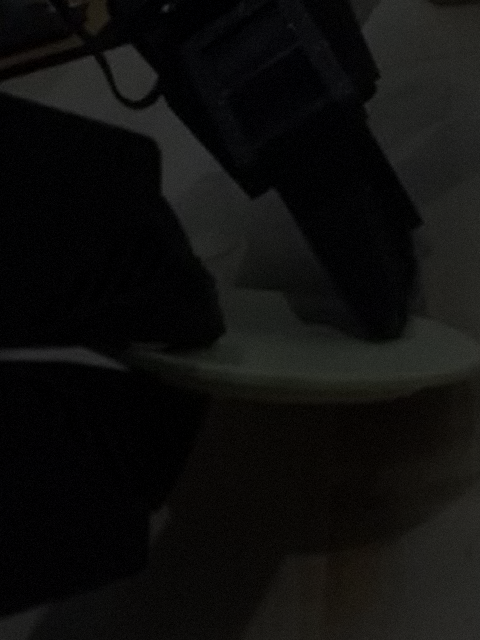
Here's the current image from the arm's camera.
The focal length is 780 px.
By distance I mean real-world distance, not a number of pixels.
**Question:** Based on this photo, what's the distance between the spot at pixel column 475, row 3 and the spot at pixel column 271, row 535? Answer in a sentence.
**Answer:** distance from the spot at pixel column 475, row 3 to the spot at pixel column 271, row 535 is roughly 43.3 cm

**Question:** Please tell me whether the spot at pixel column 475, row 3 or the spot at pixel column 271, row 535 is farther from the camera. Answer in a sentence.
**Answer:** Of the spot at pixel column 475, row 3 and the spot at pixel column 271, row 535, the one farther from the camera is the spot at pixel column 475, row 3.

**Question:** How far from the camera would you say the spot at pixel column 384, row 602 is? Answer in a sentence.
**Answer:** The distance between the camera and the spot at pixel column 384, row 602 comes out to 17.0 cm.

